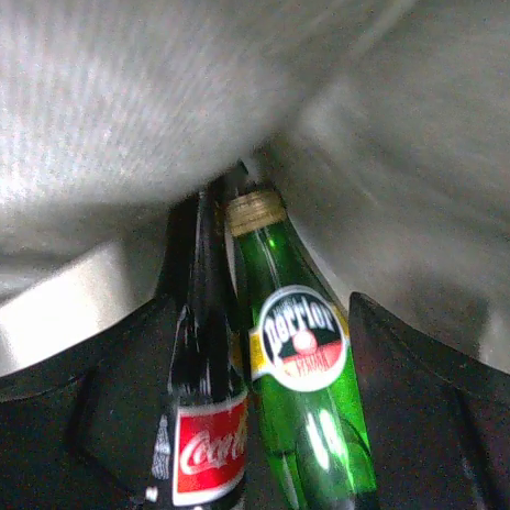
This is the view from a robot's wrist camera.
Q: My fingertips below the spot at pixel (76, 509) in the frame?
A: no
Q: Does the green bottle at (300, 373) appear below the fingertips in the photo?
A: yes
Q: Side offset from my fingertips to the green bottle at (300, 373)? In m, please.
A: 0.018 m to the right
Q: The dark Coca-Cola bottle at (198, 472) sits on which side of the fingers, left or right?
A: left
